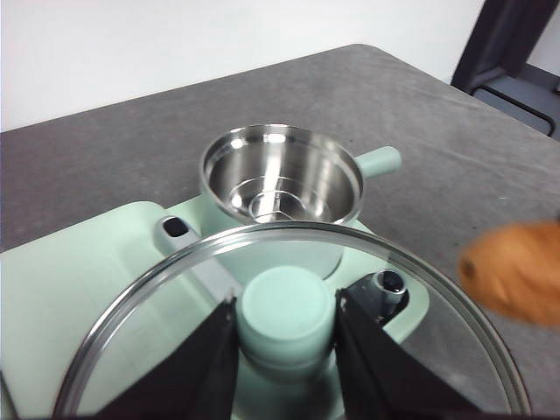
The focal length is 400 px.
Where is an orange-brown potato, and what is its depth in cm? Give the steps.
Location: (510, 267)
Opposite edges: (509, 225), (509, 316)
Size in the image = 316 - 225 = 91 px
Real size ≈ 5.6 cm
Depth = focal length · real size / size in the image = 400 · 5.6 / 91 = 24.6 cm
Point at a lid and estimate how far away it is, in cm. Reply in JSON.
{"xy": [436, 324], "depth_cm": 44.2}
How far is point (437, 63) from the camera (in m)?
1.35
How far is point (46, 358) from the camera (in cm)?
27.9
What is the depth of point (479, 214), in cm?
59.0
